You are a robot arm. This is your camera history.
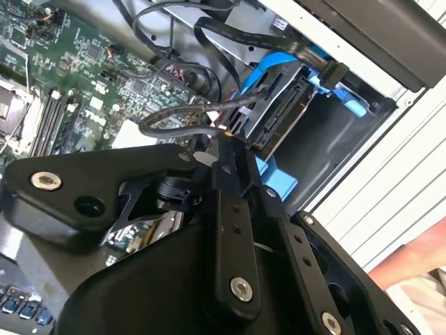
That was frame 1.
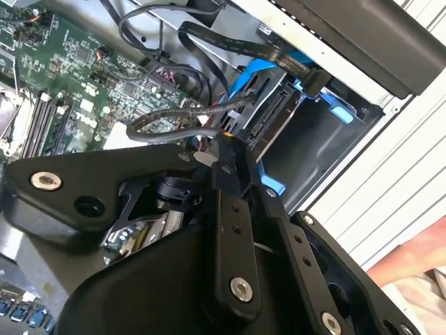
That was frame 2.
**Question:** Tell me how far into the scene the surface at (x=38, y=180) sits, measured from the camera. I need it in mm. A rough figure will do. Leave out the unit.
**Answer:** 68

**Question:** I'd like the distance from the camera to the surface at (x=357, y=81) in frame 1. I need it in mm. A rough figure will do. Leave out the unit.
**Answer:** 181

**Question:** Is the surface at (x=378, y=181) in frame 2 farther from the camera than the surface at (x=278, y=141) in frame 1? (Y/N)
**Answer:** Y

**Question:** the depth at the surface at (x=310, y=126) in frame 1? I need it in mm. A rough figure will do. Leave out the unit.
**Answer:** 281

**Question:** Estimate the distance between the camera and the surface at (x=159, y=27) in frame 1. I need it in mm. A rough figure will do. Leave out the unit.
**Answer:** 304

